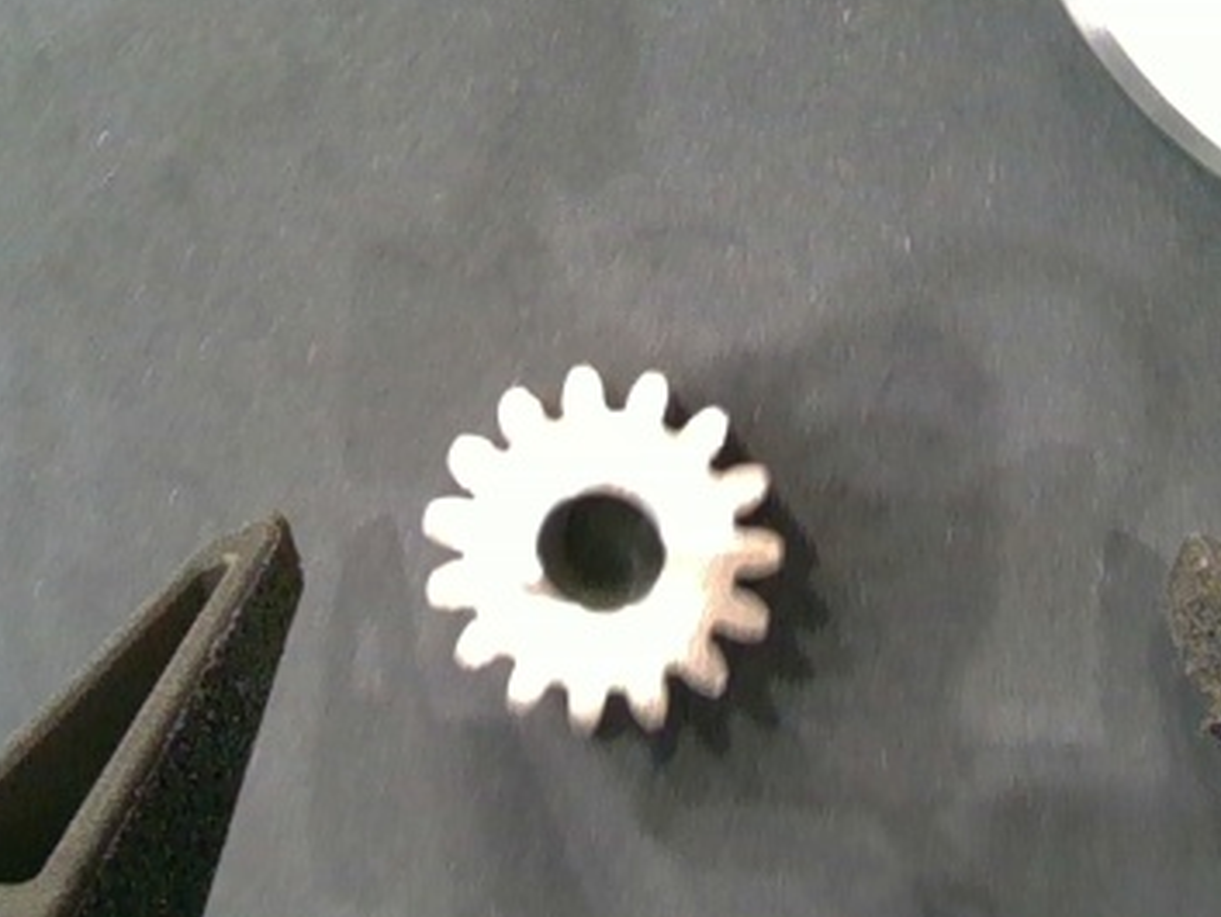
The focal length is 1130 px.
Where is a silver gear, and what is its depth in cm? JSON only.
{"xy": [596, 455], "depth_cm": 13.0}
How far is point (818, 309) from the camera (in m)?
0.15
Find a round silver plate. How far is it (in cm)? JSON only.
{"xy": [1188, 36], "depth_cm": 13.5}
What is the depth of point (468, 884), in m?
0.16
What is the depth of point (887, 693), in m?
0.16
